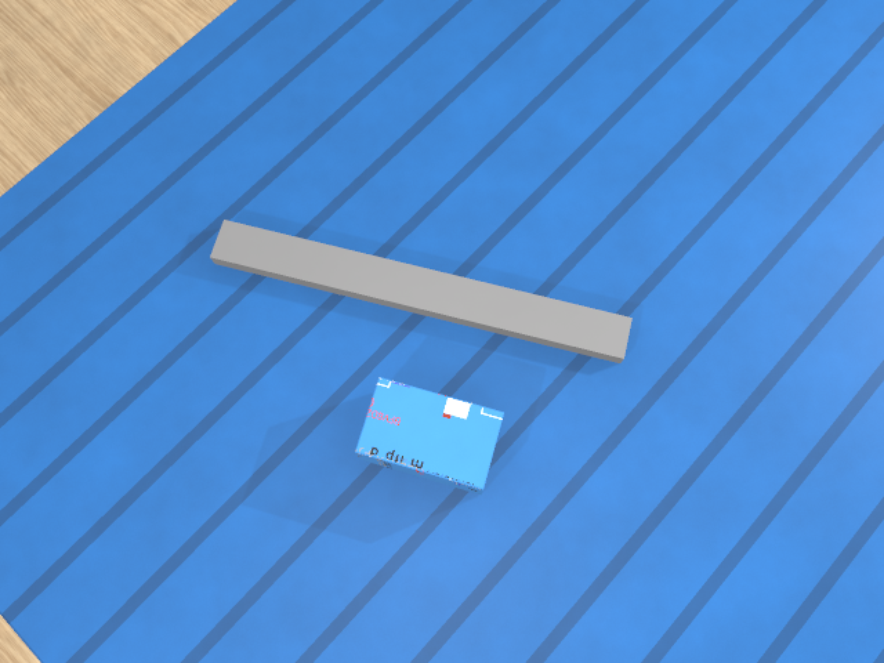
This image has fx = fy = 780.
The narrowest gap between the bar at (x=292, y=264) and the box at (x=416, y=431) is 0.06 m.
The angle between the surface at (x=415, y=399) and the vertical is 90 degrees.
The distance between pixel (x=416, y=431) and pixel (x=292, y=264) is 0.15 m.
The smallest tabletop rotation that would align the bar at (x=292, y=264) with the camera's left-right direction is 15 degrees.
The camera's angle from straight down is 17 degrees.
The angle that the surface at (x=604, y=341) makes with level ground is 0 degrees.
